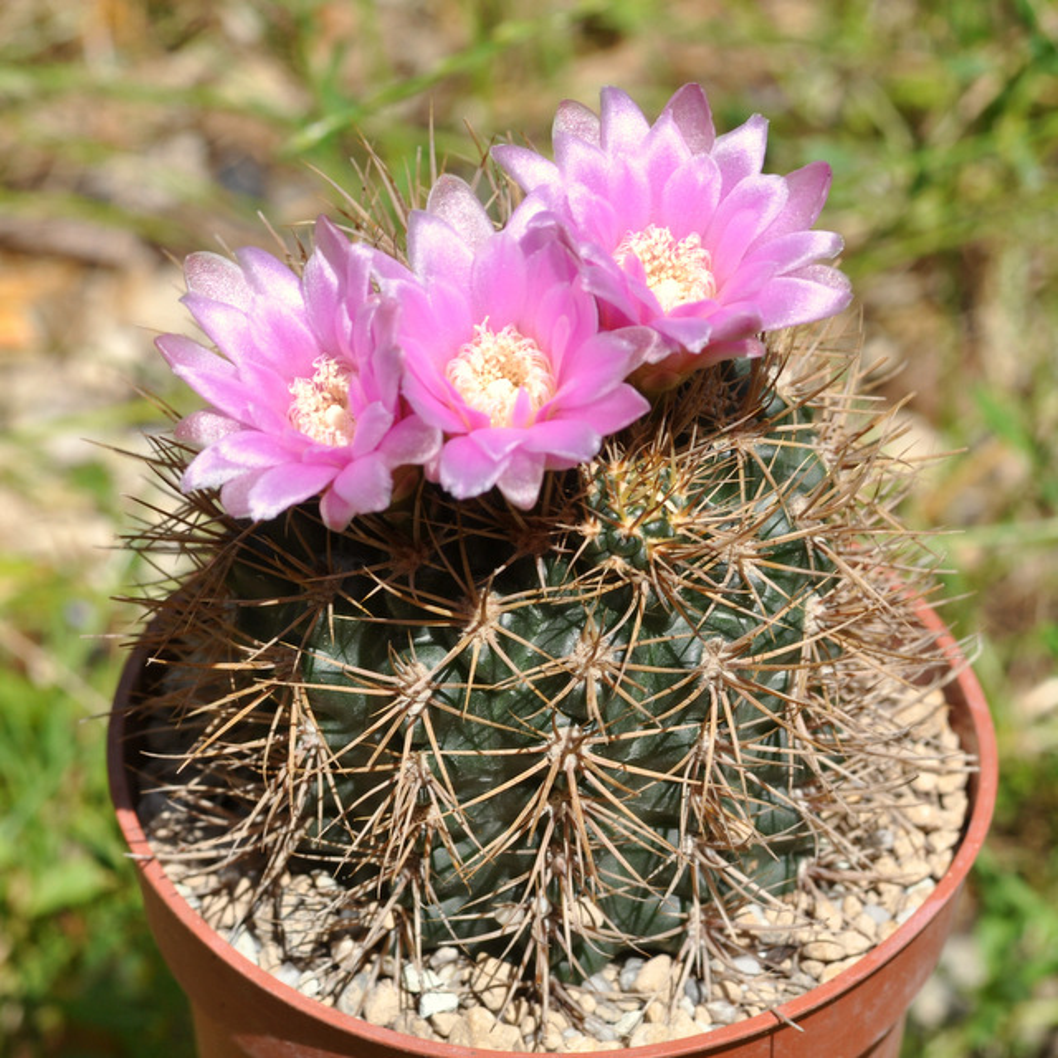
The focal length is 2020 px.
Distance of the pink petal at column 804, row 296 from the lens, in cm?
21.2 cm.
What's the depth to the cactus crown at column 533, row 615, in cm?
22.1 cm.
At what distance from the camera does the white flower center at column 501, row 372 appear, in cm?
21.5 cm.
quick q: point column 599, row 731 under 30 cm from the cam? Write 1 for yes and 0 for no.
1
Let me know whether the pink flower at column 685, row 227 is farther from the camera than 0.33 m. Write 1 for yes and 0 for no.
0
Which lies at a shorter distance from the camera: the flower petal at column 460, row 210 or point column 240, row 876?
The flower petal at column 460, row 210.
